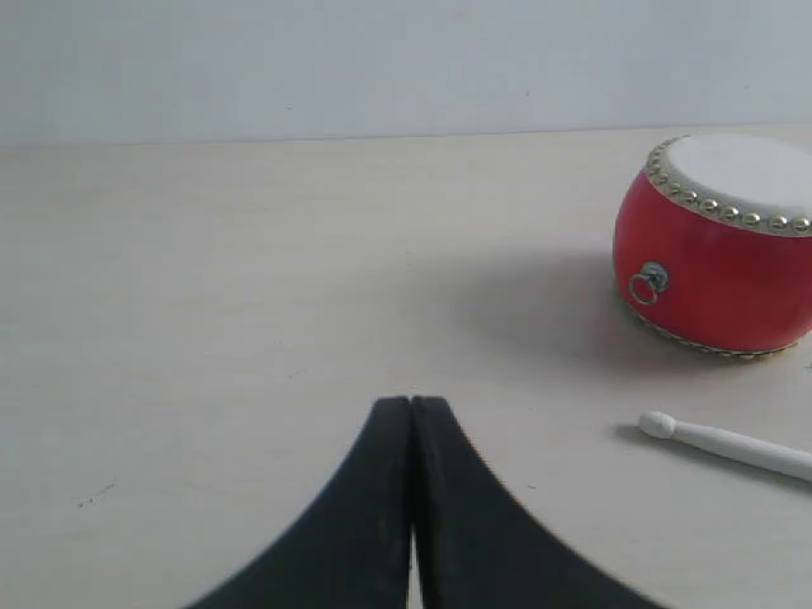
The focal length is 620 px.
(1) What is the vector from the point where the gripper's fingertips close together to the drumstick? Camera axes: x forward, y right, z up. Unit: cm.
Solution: (20.9, 17.2, -5.7)
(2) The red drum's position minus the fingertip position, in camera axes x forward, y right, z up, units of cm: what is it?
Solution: (22.6, 16.9, 5.5)
